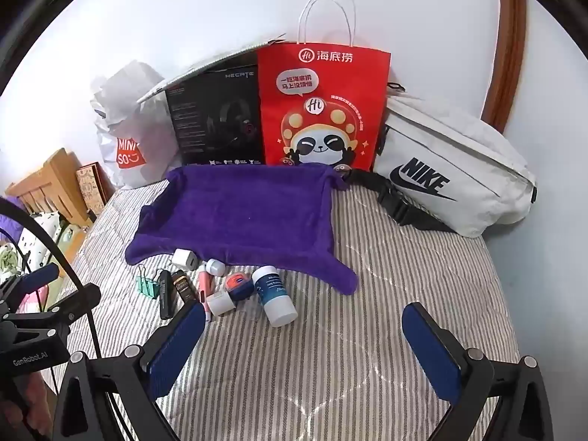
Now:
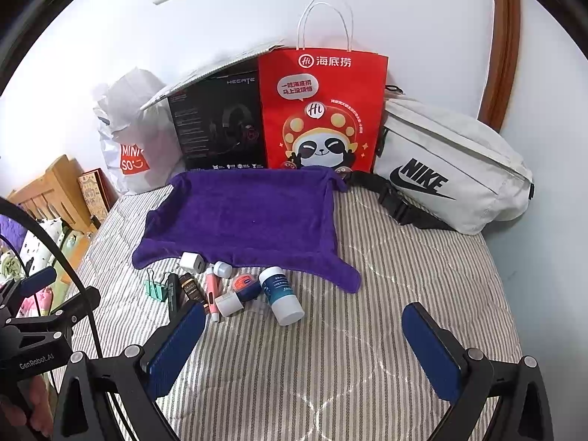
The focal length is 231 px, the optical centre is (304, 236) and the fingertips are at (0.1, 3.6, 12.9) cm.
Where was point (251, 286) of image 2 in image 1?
[244, 285]
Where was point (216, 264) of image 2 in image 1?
[209, 261]
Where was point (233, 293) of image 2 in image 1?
[225, 292]
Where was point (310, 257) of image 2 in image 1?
[306, 256]
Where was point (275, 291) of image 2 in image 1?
[268, 291]
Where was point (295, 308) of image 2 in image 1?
[289, 309]
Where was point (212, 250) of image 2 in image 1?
[206, 247]
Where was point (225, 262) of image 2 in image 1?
[218, 259]
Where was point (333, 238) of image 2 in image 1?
[330, 238]
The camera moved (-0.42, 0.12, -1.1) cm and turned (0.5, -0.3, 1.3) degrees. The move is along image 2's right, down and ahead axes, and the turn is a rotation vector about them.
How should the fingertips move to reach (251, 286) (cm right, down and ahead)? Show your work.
Same point in image 1: (244, 285)
Lens distortion: small
Corrected for the turn = (244, 285) rotated by (-0.5, 0.3, -1.3) degrees = (246, 288)
Disparity in x = 246 - 251 = -5 px, too small to triangulate
Depth by eye ≈ 30.6 cm
Right of the camera ≈ -7.2 cm
Down from the camera ≈ 6.8 cm
Offset = (right, down, depth) - fingertips = (-7.2, 6.8, 30.6) - (0.1, 3.6, 12.9) = (-7.3, 3.2, 17.7) cm
Between the fingers? no
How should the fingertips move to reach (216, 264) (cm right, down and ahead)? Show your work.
Same point in image 1: (209, 261)
Lens distortion: small
Corrected for the turn = (209, 261) rotated by (-0.5, 0.3, -1.3) degrees = (211, 265)
Disparity in x = 211 - 216 = -5 px, too small to triangulate
Depth by eye ≈ 32.6 cm
Right of the camera ≈ -13.1 cm
Down from the camera ≈ 4.2 cm
Offset = (right, down, depth) - fingertips = (-13.1, 4.2, 32.6) - (0.1, 3.6, 12.9) = (-13.2, 0.6, 19.7) cm
Between the fingers? no
